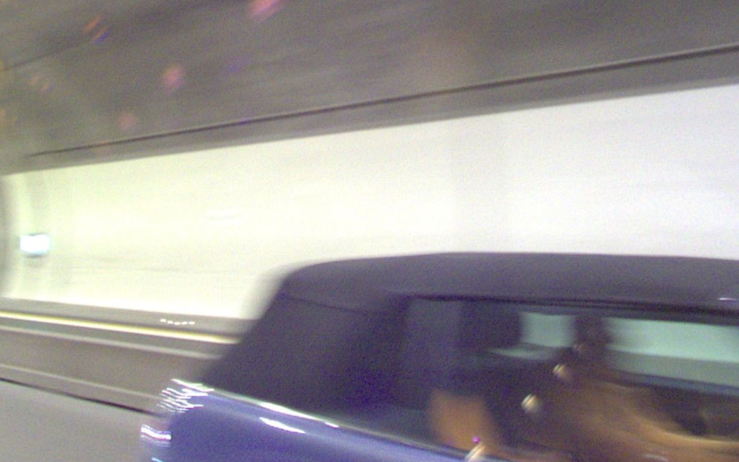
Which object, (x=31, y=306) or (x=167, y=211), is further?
(x=31, y=306)

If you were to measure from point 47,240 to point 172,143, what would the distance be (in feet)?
16.7

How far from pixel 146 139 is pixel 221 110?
2227mm

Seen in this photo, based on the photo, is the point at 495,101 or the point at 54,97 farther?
the point at 54,97

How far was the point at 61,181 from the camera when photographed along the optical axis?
1551 cm

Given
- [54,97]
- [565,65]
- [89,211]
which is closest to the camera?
[565,65]

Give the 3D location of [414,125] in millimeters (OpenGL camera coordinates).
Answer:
(615, 1453, -10576)

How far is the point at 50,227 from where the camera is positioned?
15979 millimetres

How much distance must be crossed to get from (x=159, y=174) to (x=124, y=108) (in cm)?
139

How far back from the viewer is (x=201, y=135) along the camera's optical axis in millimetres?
12791

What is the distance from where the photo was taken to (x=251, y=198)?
12.5 metres

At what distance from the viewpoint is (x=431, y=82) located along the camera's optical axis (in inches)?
400

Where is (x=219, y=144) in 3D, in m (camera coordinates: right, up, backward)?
(-2.65, 1.48, -12.63)

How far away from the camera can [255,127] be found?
12.1 meters

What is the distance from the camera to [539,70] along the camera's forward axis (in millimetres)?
9464

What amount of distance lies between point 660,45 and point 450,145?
2859mm

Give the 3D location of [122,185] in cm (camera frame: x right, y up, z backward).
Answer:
(-503, 90, -1437)

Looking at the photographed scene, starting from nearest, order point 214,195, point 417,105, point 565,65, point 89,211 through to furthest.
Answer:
point 565,65
point 417,105
point 214,195
point 89,211

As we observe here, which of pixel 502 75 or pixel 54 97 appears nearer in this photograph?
pixel 502 75

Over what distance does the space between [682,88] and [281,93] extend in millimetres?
5607

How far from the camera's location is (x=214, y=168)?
12.9 metres

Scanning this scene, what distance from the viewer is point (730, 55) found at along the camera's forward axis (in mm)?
8453

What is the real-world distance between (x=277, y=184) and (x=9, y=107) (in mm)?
7276
